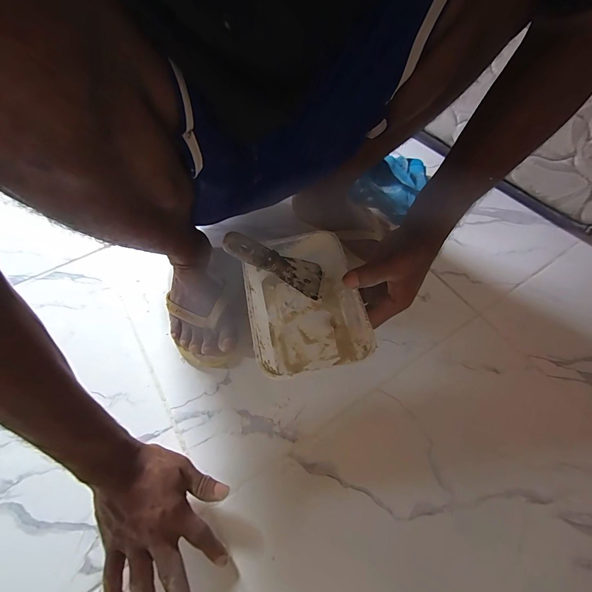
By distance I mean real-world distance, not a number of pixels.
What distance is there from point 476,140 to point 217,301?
1.285 ft

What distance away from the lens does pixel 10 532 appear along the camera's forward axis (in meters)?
0.376

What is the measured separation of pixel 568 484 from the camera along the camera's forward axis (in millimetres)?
397

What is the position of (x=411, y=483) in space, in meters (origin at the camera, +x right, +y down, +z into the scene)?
(0.146, 0.239, 0.403)

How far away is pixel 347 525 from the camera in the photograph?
381mm

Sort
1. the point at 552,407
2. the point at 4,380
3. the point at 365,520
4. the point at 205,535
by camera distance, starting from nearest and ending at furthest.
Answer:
the point at 4,380
the point at 205,535
the point at 365,520
the point at 552,407

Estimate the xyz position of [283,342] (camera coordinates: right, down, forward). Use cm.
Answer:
(-1.4, 5.4, 36.8)

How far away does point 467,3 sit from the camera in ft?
0.940

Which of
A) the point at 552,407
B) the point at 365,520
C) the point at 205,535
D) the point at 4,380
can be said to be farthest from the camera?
the point at 552,407

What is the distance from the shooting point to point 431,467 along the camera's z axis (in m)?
0.413

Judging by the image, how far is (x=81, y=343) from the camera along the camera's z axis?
0.502 metres

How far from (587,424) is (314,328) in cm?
40.5

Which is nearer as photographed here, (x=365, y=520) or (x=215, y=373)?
(x=365, y=520)

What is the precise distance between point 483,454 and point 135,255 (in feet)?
2.111

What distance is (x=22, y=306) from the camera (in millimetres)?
291

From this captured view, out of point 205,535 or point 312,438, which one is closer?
point 205,535

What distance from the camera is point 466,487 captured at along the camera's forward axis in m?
0.402

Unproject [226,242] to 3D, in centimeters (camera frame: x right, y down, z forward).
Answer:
(-7.6, -5.8, 34.7)

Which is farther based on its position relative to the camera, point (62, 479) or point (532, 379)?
point (532, 379)

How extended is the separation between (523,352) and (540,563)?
26.7 cm

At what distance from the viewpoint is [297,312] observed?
0.384 meters

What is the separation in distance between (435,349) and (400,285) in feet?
0.704

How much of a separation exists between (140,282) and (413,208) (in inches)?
18.29
